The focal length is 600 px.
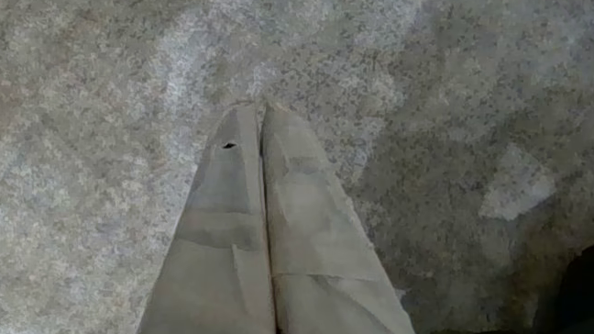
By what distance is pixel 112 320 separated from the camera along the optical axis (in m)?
0.523

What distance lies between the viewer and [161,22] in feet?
1.525

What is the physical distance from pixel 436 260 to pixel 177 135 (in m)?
0.251

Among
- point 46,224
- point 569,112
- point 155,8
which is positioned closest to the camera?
point 155,8

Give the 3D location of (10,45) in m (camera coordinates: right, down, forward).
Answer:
(-0.234, -0.099, 0.453)

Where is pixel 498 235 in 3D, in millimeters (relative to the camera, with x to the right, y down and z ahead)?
(168, 58, 547)

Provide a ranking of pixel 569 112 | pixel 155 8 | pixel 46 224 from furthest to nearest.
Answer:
pixel 569 112 → pixel 46 224 → pixel 155 8

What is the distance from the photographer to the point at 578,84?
1.710 feet

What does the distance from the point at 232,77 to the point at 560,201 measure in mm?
298

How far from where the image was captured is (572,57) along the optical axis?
515 millimetres

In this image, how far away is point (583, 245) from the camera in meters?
0.559

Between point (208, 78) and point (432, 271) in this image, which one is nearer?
point (208, 78)

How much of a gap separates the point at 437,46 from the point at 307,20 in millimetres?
107

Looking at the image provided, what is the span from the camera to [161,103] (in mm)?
481

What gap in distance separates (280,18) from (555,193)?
0.276m

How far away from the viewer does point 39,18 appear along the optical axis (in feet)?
1.479

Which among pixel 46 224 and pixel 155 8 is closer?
pixel 155 8

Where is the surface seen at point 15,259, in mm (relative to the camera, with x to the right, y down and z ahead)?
(-251, 83, 497)

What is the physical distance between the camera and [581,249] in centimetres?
56.0

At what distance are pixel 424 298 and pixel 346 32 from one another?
0.245m

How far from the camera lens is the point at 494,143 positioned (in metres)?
0.525

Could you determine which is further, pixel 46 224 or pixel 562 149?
pixel 562 149

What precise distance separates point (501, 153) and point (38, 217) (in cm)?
39.9
